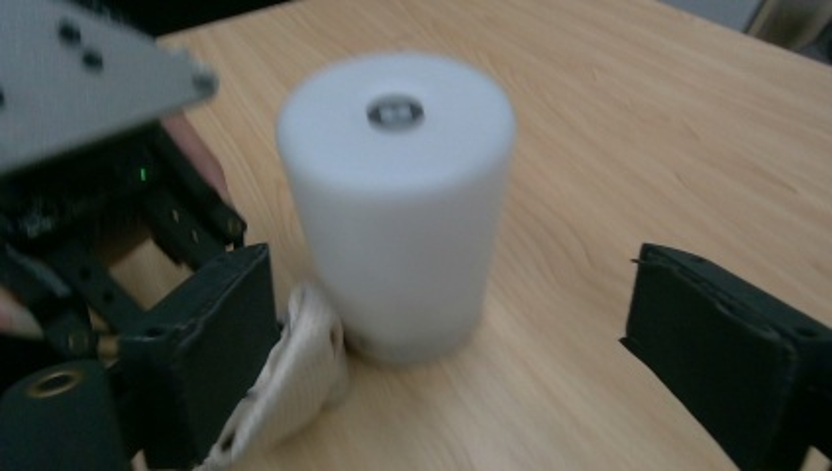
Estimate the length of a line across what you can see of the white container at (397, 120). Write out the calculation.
Actual span ≈ 13.1 cm
Opposite edges: (372, 56), (459, 340)
Span in the image = √((459 - 372)² + (340 - 56)²) = 297 px
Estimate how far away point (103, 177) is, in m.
0.14
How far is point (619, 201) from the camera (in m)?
0.28
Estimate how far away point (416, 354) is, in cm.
20.3
